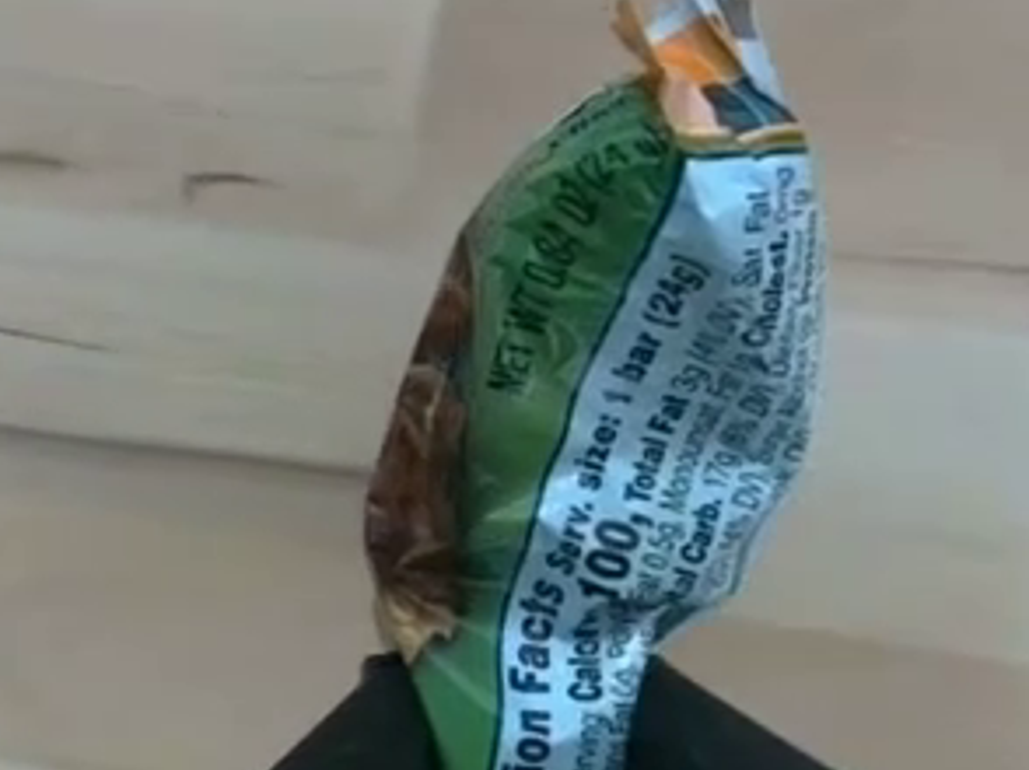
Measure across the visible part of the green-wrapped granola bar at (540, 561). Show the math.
Physical size ≈ 2.8 cm
Endpoints: (370, 495), (689, 620)
Size in the image = √((689 − 370)² + (620 − 495)²) = 343 px
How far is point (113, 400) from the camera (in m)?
0.170
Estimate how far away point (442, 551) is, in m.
0.090
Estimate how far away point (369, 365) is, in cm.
16.3
